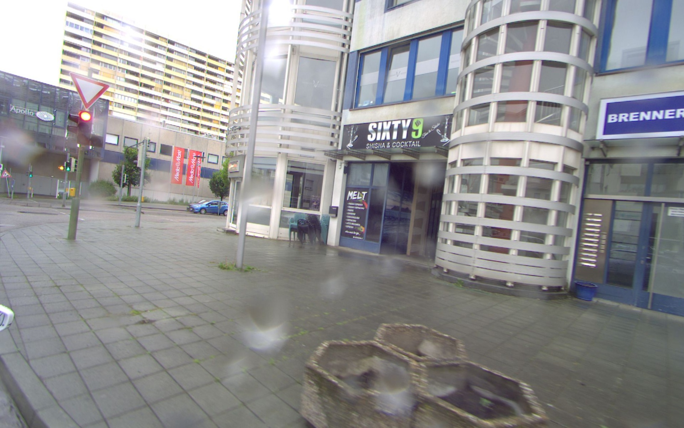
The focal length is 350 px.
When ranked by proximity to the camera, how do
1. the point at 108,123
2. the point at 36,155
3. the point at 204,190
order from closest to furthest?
the point at 36,155 < the point at 108,123 < the point at 204,190

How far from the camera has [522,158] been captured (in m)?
7.12

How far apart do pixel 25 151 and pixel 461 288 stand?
5761cm

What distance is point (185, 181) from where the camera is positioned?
50783mm

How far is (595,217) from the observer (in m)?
7.99

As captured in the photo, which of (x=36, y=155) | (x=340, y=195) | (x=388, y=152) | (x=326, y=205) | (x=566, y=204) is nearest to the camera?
(x=566, y=204)

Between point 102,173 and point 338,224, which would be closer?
point 338,224

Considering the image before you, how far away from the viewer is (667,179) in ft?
27.4

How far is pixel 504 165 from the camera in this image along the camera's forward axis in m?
8.36

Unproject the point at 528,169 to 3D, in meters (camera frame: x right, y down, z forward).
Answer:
(3.71, -1.04, 7.05)

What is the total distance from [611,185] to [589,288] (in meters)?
3.14

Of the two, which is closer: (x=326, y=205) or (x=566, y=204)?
(x=566, y=204)

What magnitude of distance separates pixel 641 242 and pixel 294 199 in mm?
10679

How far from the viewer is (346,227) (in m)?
13.0

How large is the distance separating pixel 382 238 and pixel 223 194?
160 ft

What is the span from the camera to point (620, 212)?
25.3 feet

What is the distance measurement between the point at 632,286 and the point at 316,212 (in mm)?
9960

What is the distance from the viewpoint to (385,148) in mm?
10214

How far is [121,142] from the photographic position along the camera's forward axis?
2003 inches

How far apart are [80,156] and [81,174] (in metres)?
5.93

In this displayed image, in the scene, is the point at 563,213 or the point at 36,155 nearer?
the point at 563,213

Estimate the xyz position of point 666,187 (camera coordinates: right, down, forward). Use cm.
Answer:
(767, -83, 835)

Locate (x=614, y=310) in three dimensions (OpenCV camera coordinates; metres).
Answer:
(5.75, 1.77, 7.45)
